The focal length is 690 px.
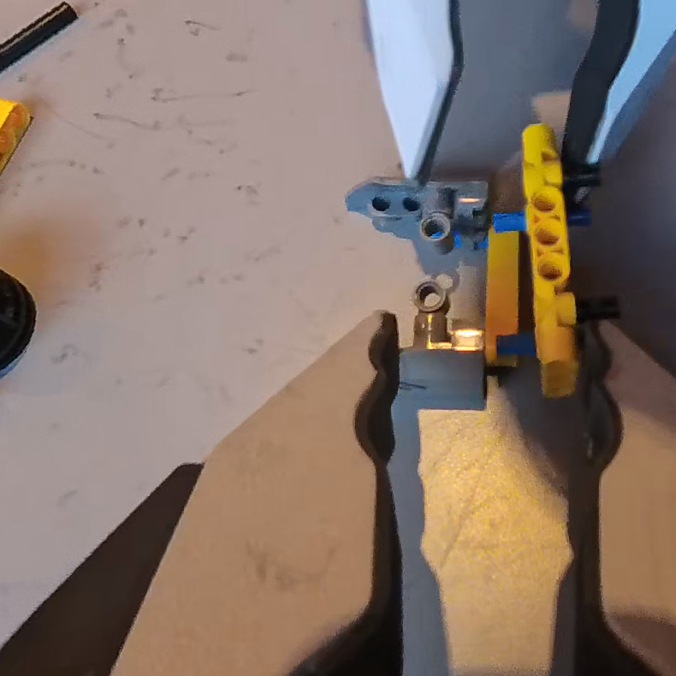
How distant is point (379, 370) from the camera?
0.114 m

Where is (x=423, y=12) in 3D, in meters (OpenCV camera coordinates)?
(0.017, -0.059, 0.131)

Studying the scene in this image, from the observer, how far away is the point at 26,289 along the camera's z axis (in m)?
0.202

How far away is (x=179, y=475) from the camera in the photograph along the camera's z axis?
0.321 feet

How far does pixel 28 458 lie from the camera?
0.611 ft

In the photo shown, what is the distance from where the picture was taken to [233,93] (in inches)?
8.51

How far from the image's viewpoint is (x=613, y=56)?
138mm

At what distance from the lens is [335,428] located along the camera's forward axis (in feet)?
0.332

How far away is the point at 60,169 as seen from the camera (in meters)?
0.217

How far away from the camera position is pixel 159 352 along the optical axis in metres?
0.190
